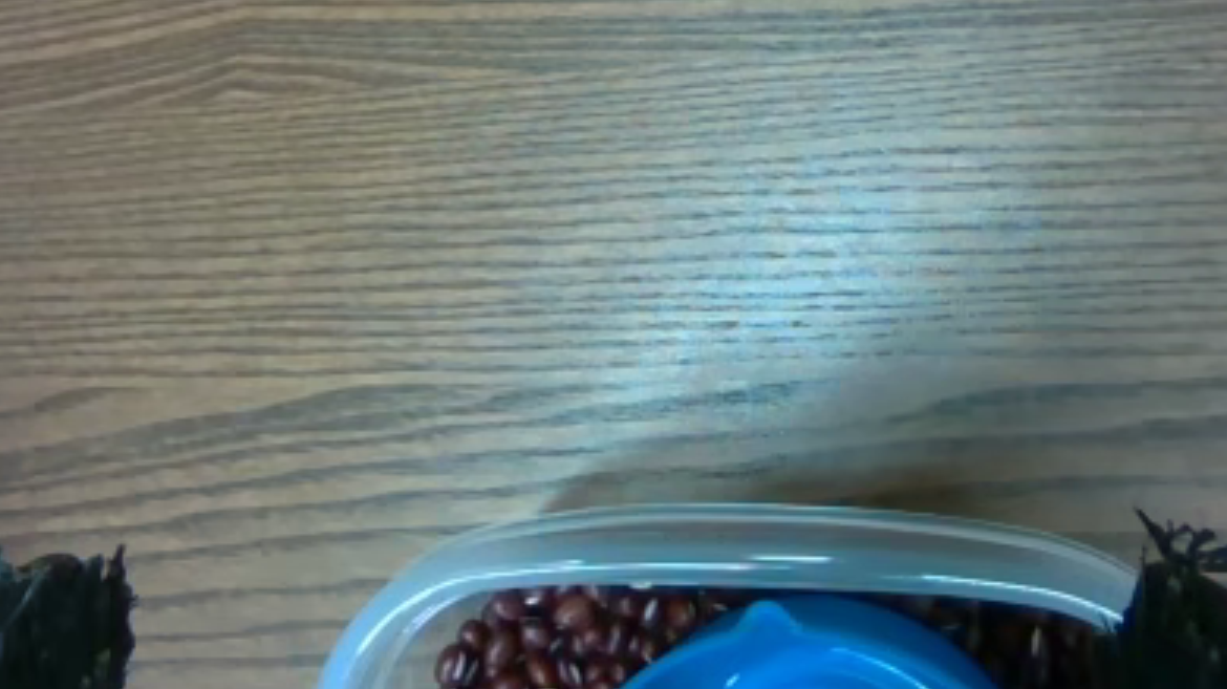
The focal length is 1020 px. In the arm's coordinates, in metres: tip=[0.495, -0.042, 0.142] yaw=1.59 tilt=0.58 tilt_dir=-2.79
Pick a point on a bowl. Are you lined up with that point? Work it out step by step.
Bowl: pixel (718, 545)
Where the gripper would land: (727, 503)
Error right in the picture ≈ 0.000 m
Error up in the picture ≈ -0.006 m
Picture right, in the arm's axes = (cos(yaw), sin(yaw)) = (cos(1.59), sin(1.59)) = (-0.019, 1.000)
Picture up, in the arm's axes = (-sin(yaw), cos(yaw)) = (-1.000, -0.019)
Move = error right * picture right + error up * picture up = 0.000 * (-0.019, 1.000) + (-0.006) * (-1.000, -0.019) = (0.006, 0.000) m
Goal = tip + move = (0.495, -0.042) + (0.006, 0.000) = (0.501, -0.042) m
Distance to move = sqrt(0.006^2 + 0.000^2) = 0.006 m
Lined up (within 0.02 m)? 0.006 < 0.02, so yes
